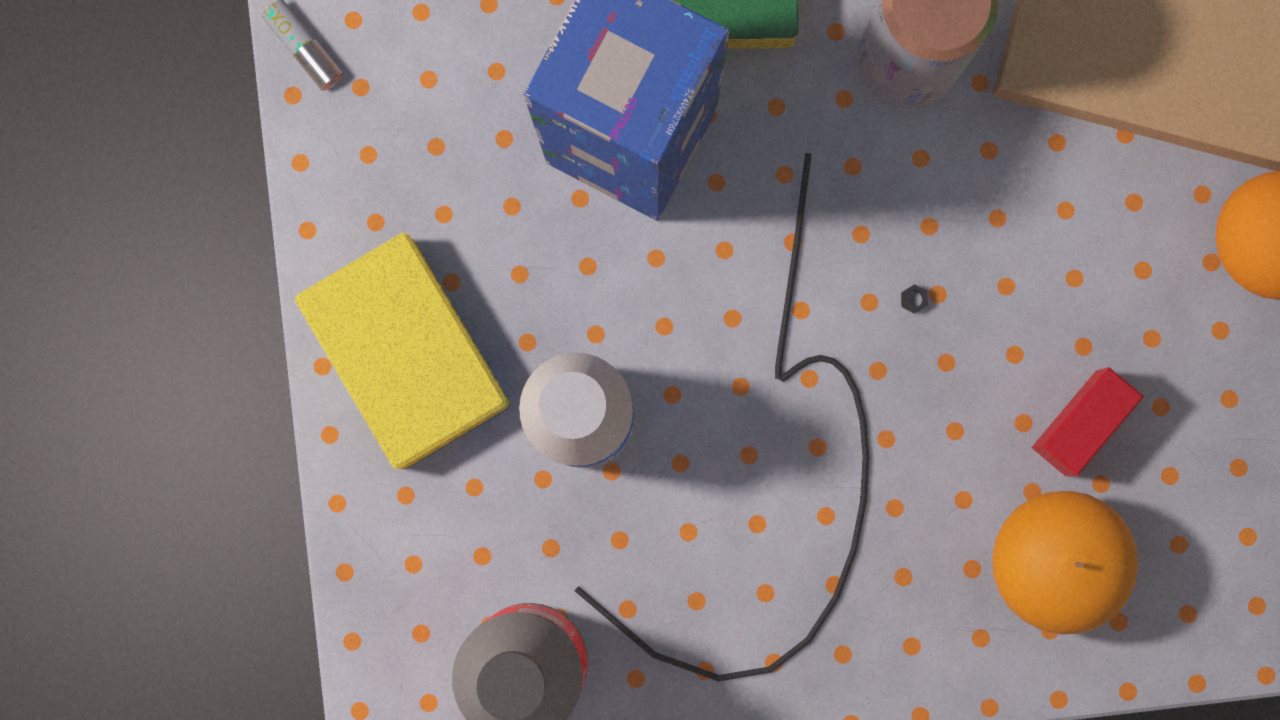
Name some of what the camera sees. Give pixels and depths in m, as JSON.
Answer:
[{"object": "battery", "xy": [302, 45], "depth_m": 1.140}, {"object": "bottle", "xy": [577, 410], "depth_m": 0.999}]

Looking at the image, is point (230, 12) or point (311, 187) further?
point (230, 12)

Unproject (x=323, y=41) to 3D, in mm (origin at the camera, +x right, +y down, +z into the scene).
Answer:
(-163, -164, 1155)

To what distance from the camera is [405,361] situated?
111.1 centimetres

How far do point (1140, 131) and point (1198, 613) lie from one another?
0.246 meters

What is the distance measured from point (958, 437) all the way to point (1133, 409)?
0.295 ft

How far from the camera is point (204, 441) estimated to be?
1.972 metres

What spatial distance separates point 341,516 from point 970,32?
1.307 ft

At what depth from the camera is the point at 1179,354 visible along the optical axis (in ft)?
3.746

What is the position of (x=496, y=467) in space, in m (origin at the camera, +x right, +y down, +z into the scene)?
(-0.073, 0.055, 1.141)

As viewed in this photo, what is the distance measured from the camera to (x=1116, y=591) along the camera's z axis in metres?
1.078

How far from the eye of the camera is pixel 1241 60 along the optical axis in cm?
112.6

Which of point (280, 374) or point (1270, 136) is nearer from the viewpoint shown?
point (1270, 136)

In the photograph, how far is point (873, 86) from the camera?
3.718ft

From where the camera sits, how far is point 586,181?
113.5 cm

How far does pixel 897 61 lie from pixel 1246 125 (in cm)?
19.9

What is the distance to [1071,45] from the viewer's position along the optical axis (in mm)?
1127

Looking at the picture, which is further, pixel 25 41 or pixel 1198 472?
pixel 25 41
